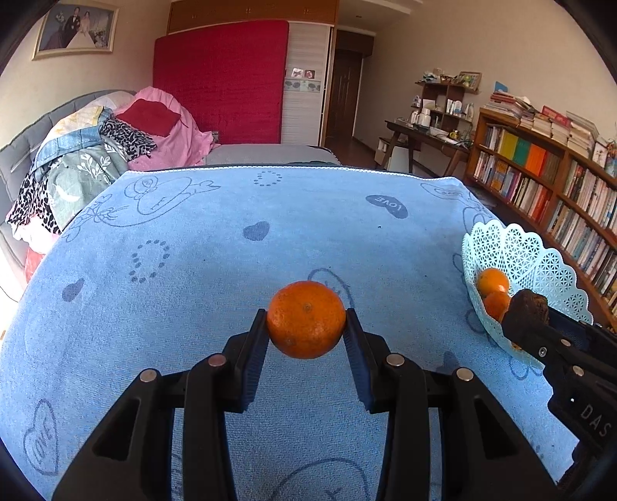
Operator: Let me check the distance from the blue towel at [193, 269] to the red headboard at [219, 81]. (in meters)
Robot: That's roughly 3.041 meters.
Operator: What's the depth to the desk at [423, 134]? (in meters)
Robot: Somewhere near 1.654 meters.
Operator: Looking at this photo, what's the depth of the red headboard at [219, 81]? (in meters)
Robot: Its depth is about 2.174 meters.
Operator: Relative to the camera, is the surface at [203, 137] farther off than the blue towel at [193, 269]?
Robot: yes
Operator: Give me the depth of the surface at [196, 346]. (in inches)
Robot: Its depth is about 6.2 inches.
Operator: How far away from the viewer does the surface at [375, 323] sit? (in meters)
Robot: I'd say 0.193 meters.
